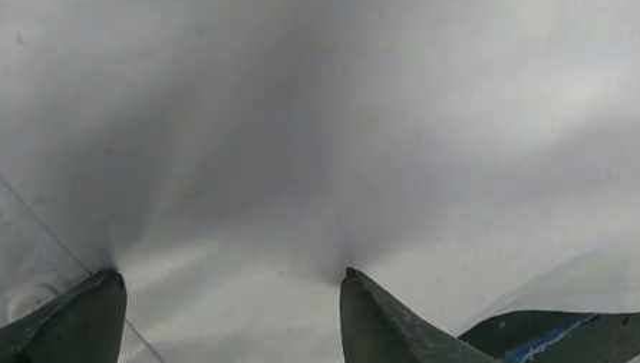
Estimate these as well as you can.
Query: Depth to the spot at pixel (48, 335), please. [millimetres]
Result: About 93 mm
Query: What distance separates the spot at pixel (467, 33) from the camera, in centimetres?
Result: About 14.4 cm
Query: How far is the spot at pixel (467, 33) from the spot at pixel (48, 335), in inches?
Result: About 4.2 in
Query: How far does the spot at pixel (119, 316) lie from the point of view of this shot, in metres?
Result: About 0.136 m
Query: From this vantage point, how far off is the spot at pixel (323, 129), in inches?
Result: About 5.4 in
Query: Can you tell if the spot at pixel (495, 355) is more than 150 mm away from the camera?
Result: Yes
